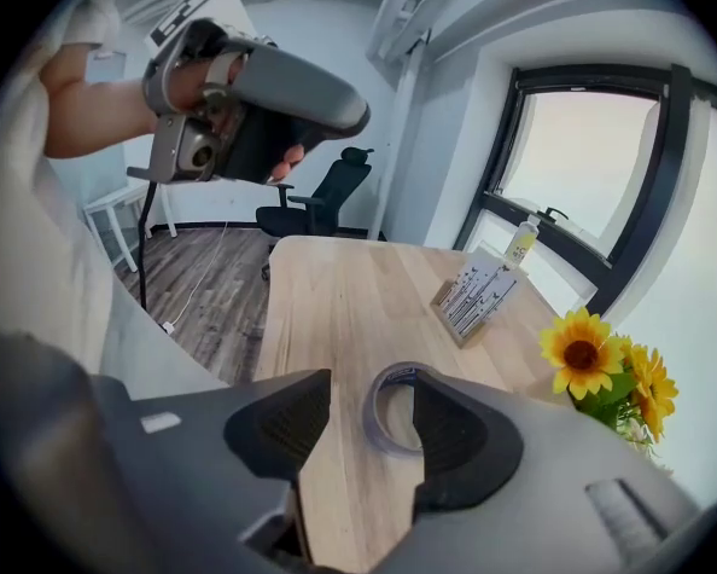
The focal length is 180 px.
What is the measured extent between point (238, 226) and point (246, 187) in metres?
0.489

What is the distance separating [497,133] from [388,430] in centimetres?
142.5

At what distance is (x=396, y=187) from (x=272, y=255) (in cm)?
172.5

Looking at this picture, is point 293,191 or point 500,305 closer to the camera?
point 500,305

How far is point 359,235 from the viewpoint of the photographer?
2.162m

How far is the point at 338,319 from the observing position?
27.1cm

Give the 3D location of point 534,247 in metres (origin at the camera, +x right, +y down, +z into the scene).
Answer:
(0.878, -0.196, 0.666)

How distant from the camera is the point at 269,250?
5.472ft

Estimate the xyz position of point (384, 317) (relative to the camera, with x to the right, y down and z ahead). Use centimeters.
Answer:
(4.1, 4.9, 28.6)

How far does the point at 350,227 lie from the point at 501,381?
212.1 centimetres

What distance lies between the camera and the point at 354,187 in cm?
127.2

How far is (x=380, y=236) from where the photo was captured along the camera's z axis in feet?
6.858

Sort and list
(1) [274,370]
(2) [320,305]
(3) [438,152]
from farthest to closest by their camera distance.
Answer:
(3) [438,152] > (2) [320,305] > (1) [274,370]

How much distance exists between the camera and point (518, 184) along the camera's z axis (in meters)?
0.737

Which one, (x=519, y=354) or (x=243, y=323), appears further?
(x=243, y=323)

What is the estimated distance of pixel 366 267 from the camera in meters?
0.388

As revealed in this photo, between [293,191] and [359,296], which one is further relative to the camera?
[293,191]

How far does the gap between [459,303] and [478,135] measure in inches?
44.69

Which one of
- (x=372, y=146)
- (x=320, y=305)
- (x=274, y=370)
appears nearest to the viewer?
(x=274, y=370)

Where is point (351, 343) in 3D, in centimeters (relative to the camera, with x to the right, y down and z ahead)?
(-0.9, 7.7, 24.1)

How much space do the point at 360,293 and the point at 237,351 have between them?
0.968 metres

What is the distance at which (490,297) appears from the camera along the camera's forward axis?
223mm

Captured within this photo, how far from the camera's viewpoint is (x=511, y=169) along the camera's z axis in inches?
29.79
